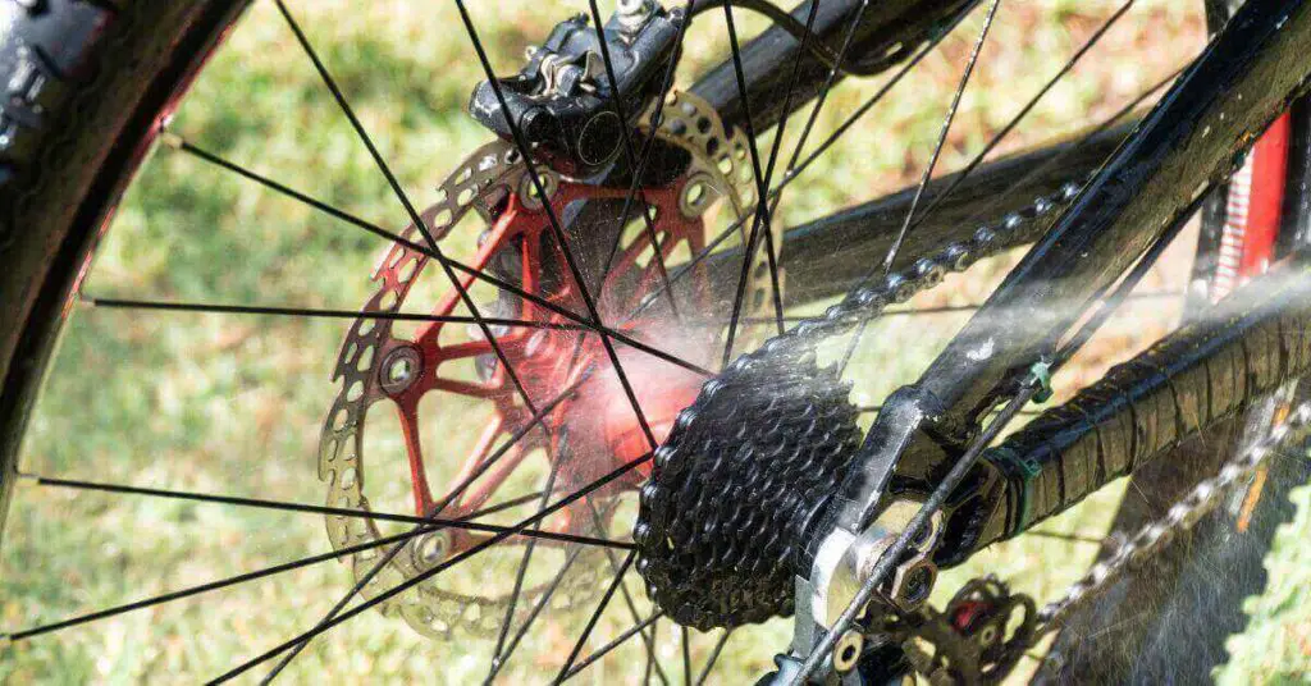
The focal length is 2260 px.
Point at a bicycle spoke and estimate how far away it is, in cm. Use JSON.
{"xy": [314, 511], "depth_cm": 65.9}
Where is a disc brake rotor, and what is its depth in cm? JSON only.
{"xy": [531, 362], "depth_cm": 75.4}
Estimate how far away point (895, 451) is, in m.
0.62
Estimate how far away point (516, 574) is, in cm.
86.7
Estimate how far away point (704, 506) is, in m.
0.64
